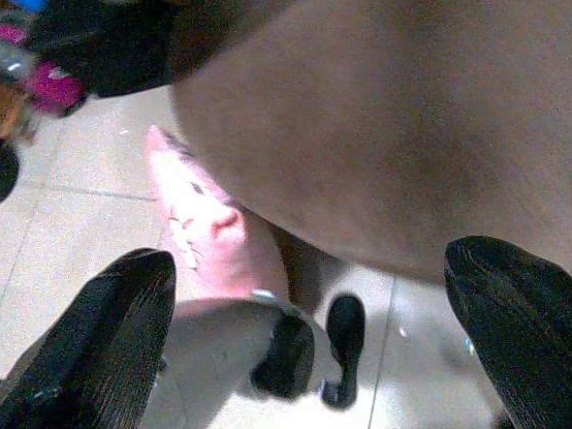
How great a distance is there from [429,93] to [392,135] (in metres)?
0.045

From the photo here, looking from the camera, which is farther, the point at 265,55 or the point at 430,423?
the point at 430,423

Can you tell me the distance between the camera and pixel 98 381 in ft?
0.206

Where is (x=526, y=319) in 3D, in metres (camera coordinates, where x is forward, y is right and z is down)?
(0.073, 0.041, 0.018)

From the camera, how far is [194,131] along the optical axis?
51.9cm

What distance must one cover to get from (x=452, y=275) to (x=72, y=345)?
80 millimetres

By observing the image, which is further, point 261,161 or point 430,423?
point 430,423

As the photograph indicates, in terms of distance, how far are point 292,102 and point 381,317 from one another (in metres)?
0.432

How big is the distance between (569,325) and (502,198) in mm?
271

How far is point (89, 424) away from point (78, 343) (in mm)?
12

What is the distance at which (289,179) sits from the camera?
41.0 cm

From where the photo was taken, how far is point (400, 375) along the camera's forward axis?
2.184ft

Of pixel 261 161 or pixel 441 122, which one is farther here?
pixel 261 161

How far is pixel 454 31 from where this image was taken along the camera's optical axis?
0.349 metres

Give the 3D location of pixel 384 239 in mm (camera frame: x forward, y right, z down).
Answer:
(356, 84, 21)

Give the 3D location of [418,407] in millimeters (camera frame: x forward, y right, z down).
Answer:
(640, 202, 295)

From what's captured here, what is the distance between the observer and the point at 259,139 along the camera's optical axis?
43.6cm

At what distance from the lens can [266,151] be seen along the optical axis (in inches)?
16.88

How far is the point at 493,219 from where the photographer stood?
0.311 m

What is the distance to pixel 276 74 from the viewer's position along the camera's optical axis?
17.23 inches

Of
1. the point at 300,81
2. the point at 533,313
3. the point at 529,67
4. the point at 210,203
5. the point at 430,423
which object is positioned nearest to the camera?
the point at 533,313

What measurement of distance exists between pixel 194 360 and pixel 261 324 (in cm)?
10.8

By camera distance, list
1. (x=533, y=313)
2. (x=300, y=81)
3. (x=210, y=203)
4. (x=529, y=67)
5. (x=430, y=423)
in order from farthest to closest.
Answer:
(x=430, y=423), (x=210, y=203), (x=300, y=81), (x=529, y=67), (x=533, y=313)
